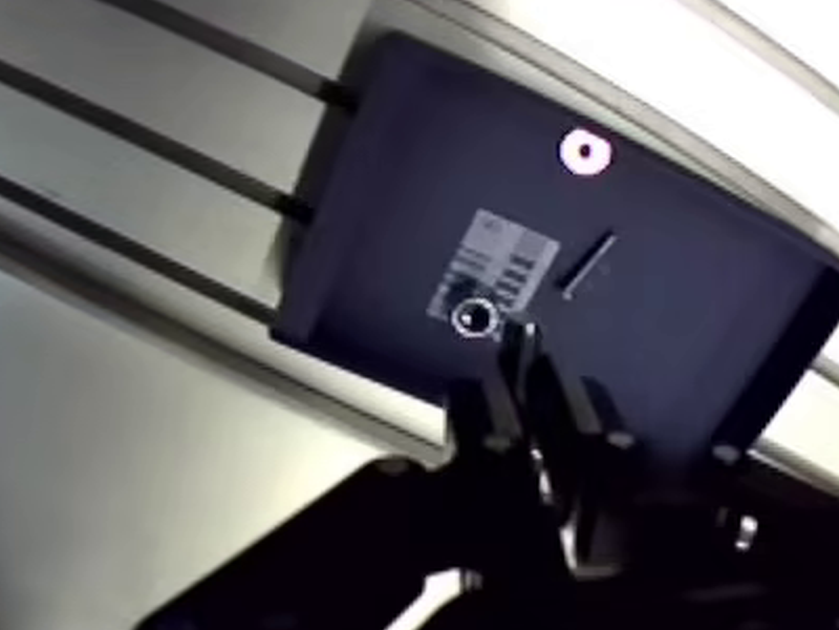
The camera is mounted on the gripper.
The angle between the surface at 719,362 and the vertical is 88°.
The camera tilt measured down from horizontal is 65°.
